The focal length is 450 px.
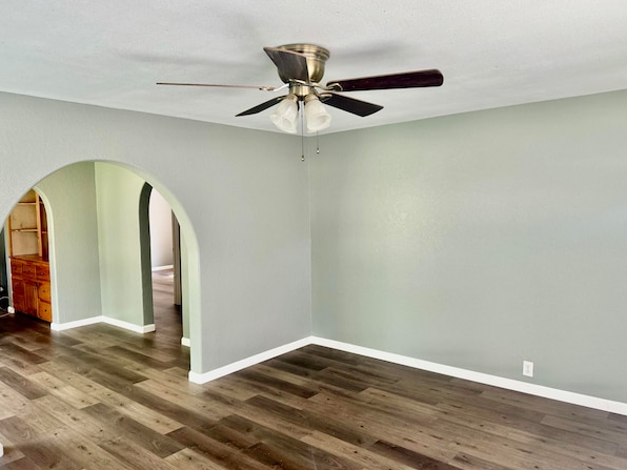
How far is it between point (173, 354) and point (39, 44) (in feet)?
11.6

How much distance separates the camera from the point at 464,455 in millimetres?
2911

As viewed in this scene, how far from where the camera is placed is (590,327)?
3.46 metres

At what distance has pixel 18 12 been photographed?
179 centimetres

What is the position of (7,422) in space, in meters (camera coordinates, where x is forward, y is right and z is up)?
(3.44, -2.27, -1.39)

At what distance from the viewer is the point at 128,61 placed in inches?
95.4

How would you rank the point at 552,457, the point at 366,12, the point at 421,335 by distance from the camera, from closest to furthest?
1. the point at 366,12
2. the point at 552,457
3. the point at 421,335

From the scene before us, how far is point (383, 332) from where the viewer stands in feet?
15.2

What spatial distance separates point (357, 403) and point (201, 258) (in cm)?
183

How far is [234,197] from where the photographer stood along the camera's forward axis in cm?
437

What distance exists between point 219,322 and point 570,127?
3396 millimetres

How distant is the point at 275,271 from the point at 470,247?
1995 millimetres

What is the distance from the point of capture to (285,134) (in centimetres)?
487

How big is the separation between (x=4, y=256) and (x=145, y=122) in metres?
5.42

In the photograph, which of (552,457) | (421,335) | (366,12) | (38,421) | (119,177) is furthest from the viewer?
(119,177)

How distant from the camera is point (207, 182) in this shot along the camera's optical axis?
4135 mm

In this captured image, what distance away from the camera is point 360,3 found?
5.73 feet

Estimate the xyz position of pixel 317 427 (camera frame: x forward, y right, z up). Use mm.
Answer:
(3317, 27, -1396)

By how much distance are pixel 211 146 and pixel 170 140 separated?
1.36 feet

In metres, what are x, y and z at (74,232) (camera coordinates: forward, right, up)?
(6.01, -3.13, 0.03)

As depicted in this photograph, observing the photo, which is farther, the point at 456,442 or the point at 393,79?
the point at 456,442

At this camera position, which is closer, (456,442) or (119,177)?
(456,442)

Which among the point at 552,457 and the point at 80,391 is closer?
the point at 552,457
